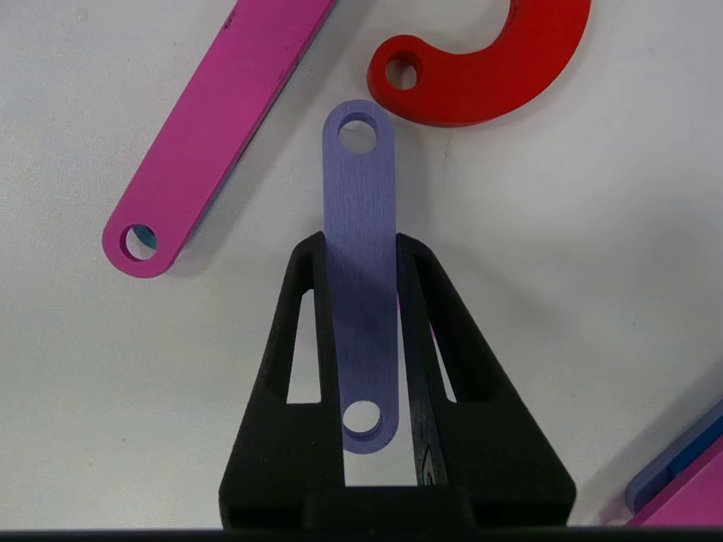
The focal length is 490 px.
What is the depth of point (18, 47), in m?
0.130
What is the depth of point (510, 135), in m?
0.137
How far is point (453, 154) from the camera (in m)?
0.137
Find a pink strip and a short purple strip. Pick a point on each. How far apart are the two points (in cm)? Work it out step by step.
Pink strip: at (216, 128), depth ≈ 12.3 cm
Short purple strip: at (360, 225), depth ≈ 11.8 cm
Gap across the image ≈ 4.4 cm
Depth gap = 12.3 - 11.8 = 0.5 cm
Total distance = √(gap across the image² + depth gap²) = √(4.4² + 0.5²) = 4.4 cm
